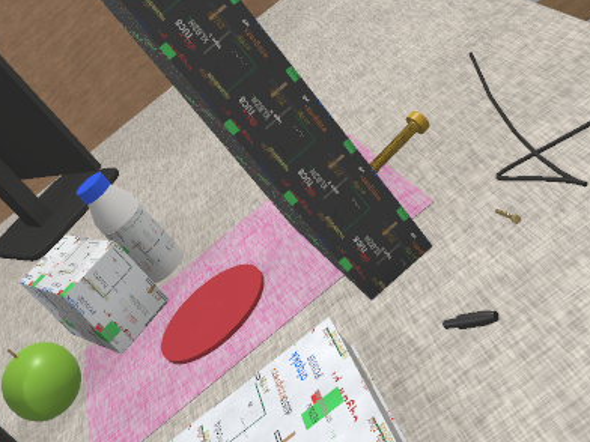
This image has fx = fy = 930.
which is deeper point (157, 12) or the bottle at (131, 227)
Tell me briefly.
The bottle at (131, 227), I'd say.
Say how far the box at (250, 96) is from the bottle at (131, 227). (in cm) Tell me briefly.
About 32.9 cm, straight-line.
How much is the distance from point (262, 21) to point (157, 12)? (in cm) Tell me briefly.
About 87.1 cm, straight-line.
Quick one: point (158, 426) or the box at (250, 96), which is farther out from the camera? Answer in a sentence.
It would be point (158, 426).
Estimate how far from the lens point (69, 218) is. (in cm) Tell me briefly.
Approximately 120.7 cm.
